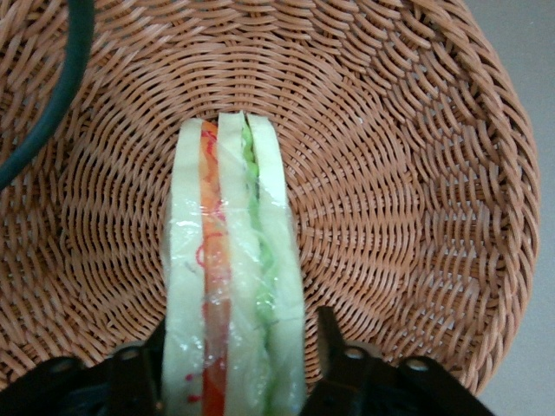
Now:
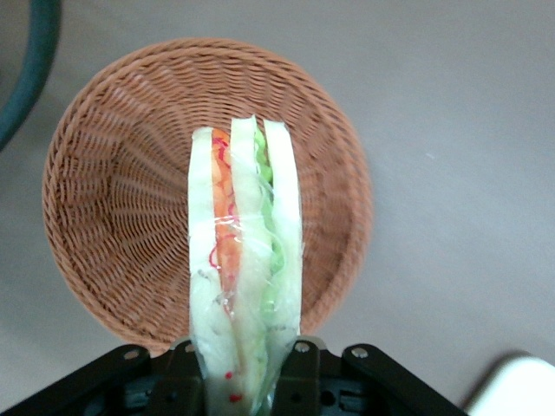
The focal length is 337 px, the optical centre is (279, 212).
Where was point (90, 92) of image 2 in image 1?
out of view
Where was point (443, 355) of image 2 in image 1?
out of view
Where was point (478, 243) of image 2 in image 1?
out of view
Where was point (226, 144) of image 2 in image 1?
moved
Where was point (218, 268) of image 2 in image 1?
moved
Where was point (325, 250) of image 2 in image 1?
[414, 334]
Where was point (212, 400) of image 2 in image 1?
on the gripper
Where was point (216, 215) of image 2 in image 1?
moved
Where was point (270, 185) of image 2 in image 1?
moved
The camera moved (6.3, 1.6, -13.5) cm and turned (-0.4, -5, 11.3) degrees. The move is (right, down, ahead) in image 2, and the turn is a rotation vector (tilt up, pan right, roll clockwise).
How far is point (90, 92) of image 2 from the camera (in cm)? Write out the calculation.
Same point in image 1: out of view, so can't triangulate
Depth ~ 28.3 cm
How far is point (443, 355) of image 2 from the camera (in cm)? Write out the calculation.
Same point in image 1: out of view, so can't triangulate
Depth ~ 36.5 cm
